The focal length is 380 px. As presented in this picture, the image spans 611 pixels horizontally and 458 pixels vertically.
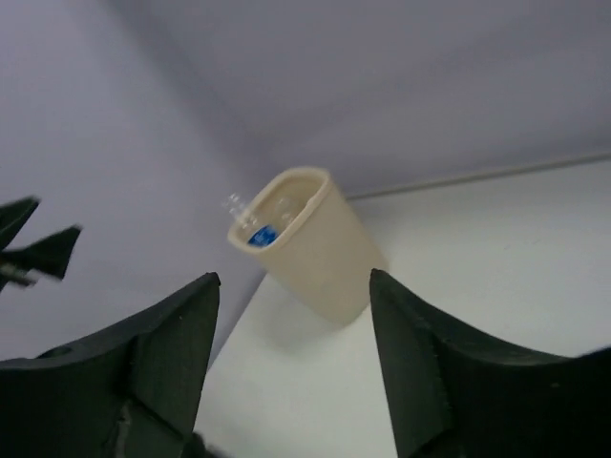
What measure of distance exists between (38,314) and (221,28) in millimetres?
725

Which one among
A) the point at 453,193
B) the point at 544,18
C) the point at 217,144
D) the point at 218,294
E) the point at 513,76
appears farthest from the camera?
the point at 217,144

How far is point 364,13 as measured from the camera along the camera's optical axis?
27.19 inches

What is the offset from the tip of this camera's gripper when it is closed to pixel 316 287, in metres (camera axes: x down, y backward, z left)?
(0.082, -0.534, -0.022)

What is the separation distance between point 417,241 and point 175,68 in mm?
736

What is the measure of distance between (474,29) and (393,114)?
0.24 meters

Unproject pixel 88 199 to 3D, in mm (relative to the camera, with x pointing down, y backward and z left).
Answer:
(-69, -805, 471)

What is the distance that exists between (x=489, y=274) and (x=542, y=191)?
19.6 centimetres

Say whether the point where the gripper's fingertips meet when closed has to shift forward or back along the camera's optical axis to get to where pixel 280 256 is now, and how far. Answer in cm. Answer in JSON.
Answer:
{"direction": "forward", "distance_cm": 47.1}

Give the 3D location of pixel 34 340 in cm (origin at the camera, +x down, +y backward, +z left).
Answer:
(21.2, -72.8, 53.2)

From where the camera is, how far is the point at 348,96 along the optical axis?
0.85 meters

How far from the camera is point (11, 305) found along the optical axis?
0.71 meters

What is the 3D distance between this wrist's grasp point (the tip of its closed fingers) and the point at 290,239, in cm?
45.3

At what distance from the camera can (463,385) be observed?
0.06 metres

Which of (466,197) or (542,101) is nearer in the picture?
(542,101)

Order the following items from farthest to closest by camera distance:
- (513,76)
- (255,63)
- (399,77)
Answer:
1. (255,63)
2. (399,77)
3. (513,76)

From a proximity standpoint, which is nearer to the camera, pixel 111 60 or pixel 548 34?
pixel 548 34

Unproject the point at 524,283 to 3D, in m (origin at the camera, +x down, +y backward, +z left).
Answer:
(0.082, -0.592, -0.343)

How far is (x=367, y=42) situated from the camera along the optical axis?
73.3 cm

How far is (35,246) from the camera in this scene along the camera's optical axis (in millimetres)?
510

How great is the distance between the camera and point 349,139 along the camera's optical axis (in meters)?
0.96

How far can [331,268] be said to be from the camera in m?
0.66

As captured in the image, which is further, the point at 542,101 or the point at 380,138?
the point at 380,138

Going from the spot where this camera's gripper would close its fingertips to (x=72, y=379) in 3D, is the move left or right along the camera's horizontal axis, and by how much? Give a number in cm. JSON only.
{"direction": "left", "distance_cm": 3.2}

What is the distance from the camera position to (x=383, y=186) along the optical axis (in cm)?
101.7

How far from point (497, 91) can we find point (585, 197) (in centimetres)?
24.1

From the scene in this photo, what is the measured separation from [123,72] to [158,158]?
207mm
